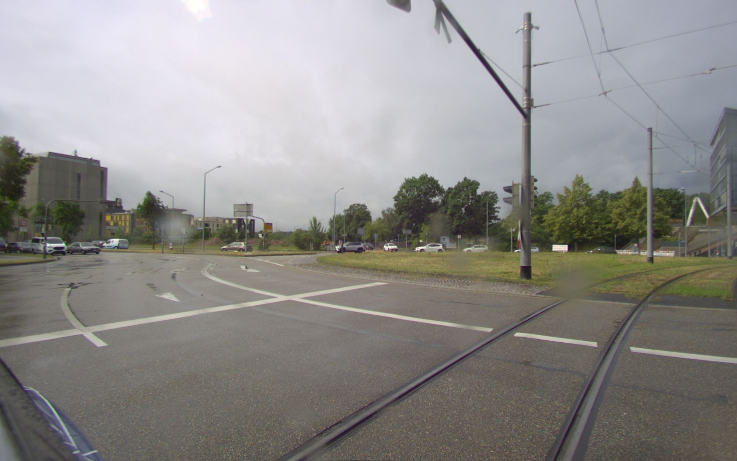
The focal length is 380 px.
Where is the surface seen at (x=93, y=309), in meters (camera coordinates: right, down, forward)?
(-5.89, 1.71, 8.37)

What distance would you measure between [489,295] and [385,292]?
286 cm

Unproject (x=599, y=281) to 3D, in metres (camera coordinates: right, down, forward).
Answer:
(8.25, 1.77, 13.36)

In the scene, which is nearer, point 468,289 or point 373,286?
point 468,289

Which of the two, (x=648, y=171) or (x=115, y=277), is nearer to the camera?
(x=115, y=277)

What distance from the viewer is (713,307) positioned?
8.37m

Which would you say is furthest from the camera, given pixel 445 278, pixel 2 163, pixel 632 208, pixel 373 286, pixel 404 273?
pixel 632 208

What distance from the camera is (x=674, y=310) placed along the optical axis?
8191mm

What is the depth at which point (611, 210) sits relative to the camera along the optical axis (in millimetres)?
63127

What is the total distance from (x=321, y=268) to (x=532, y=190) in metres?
11.4

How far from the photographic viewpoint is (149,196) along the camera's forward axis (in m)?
71.1

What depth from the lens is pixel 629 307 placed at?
839cm

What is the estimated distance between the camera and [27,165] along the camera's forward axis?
2620 centimetres

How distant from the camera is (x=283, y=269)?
2145cm

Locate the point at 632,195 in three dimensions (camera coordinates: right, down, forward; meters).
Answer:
(44.19, -5.40, 62.77)

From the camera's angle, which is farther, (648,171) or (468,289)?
(648,171)

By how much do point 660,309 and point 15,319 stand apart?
13.1 metres

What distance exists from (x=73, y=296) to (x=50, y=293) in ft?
4.36

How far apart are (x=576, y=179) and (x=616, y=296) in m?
64.3

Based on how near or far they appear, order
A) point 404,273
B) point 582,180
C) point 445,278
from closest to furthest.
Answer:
point 445,278 < point 404,273 < point 582,180

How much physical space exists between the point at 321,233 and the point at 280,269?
162ft

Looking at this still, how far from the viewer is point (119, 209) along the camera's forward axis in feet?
136

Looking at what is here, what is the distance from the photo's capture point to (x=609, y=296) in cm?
1027
